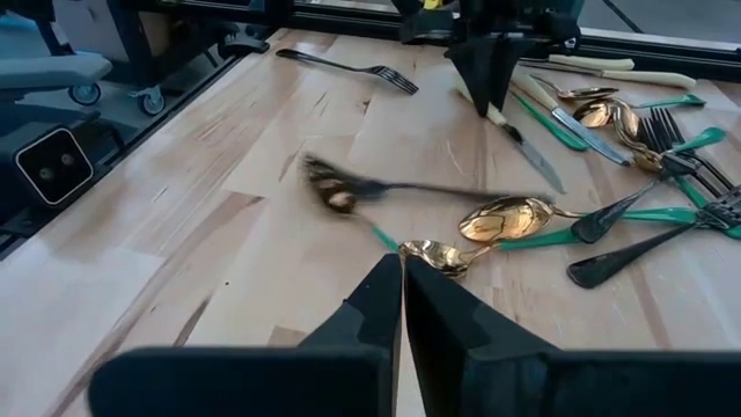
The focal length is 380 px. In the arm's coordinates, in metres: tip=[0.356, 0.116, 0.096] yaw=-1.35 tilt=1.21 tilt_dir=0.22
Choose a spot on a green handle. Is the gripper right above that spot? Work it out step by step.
Green handle: at (574, 144)
Spot straight below the gripper: below the image
Error right in the image ≈ 0.193 m
Error up in the image ≈ 0.254 m
Image right, in the arm's axes = (cos(yaw), sin(yaw)) = (cos(-1.35), sin(-1.35)) = (0.219, -0.976)
Image up, in the arm's axes = (-sin(yaw), cos(yaw)) = (0.976, 0.219)
Move = error right × image right + error up × image up = 0.193 × (0.219, -0.976) + 0.254 × (0.976, 0.219) = (0.290, -0.133) m
Target = tip + move = (0.356, 0.116) + (0.290, -0.133) = (0.646, -0.017) m
Distance to move = √(0.290² + (-0.133)²) = 0.319 m
Lined up (within 0.02 m)? 0.319 ≥ 0.02, so no
